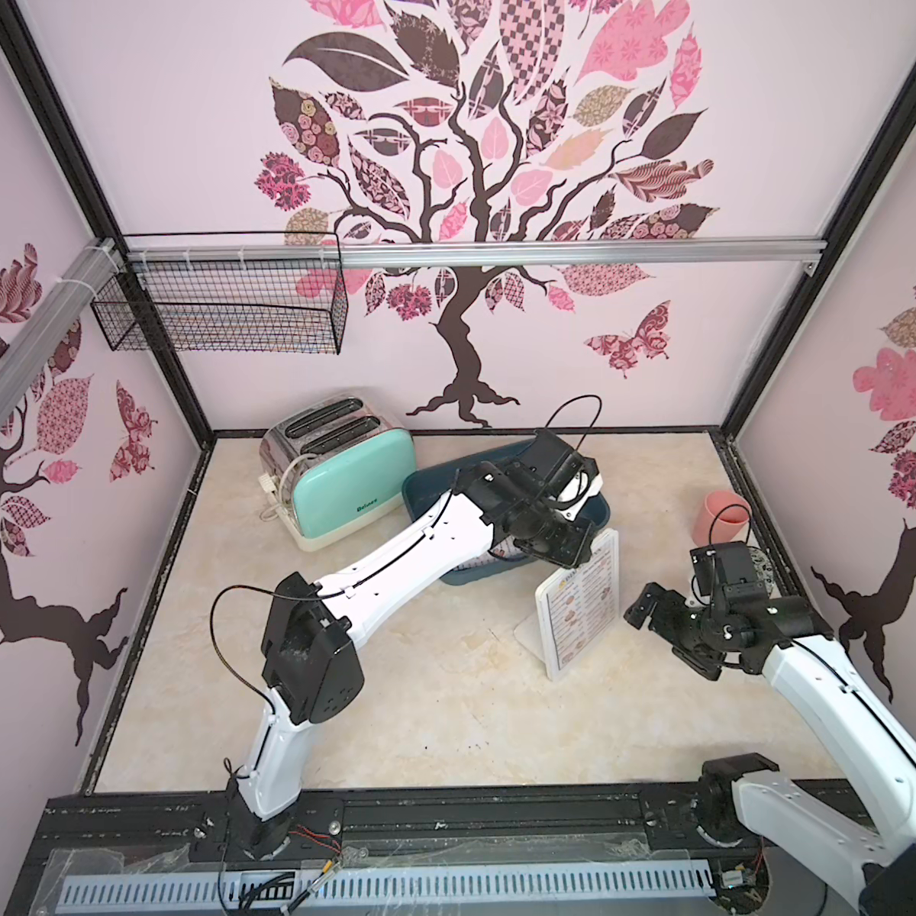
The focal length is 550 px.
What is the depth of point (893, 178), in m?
0.837
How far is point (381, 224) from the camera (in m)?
0.925
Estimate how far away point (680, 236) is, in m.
0.959
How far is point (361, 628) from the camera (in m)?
0.493
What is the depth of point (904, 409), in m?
0.814
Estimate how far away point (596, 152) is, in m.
0.844
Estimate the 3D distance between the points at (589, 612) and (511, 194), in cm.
67.8
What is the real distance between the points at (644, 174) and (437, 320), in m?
0.426
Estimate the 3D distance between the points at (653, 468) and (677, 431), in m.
0.139
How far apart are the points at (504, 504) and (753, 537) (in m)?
0.731
